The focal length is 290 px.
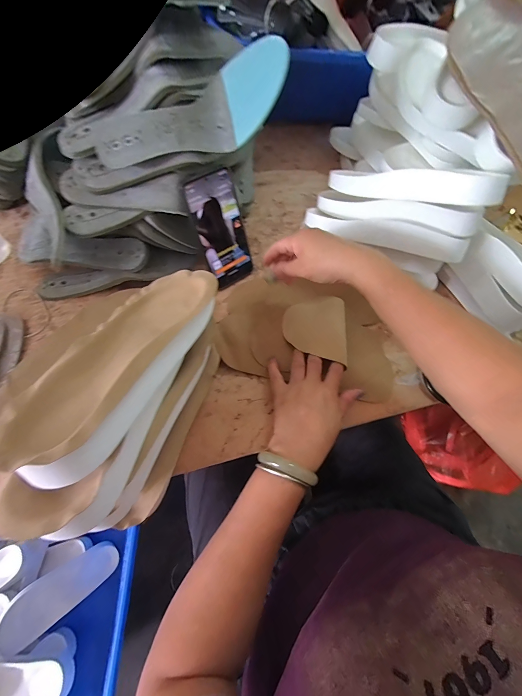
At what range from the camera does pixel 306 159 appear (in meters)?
0.65

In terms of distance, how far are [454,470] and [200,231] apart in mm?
1027

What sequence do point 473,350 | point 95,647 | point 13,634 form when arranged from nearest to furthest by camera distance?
point 473,350, point 13,634, point 95,647

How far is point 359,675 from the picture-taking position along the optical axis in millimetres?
164

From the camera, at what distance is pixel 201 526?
46.1 centimetres

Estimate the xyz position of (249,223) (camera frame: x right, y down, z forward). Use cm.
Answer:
(-2.2, -24.0, 55.9)

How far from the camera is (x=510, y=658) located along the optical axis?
0.16m

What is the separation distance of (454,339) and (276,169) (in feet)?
1.74

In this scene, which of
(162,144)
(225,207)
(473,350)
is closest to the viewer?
(473,350)

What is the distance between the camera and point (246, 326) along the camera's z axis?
1.445 feet

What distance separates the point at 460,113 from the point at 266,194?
13.02 inches

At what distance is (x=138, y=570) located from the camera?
741 mm

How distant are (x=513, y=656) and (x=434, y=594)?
44mm

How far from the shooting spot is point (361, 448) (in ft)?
1.75

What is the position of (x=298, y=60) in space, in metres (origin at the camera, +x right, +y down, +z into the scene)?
(0.071, -0.550, 0.556)

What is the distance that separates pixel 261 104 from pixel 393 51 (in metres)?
0.26

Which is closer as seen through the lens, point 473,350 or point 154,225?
point 473,350

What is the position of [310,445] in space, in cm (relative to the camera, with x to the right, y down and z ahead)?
(5.5, 10.9, 32.4)

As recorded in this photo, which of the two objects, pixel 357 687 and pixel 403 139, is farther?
pixel 403 139

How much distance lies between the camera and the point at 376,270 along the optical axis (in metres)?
0.32

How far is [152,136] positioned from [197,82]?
8.7cm

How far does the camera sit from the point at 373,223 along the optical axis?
41.9 cm

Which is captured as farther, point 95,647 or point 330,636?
point 95,647
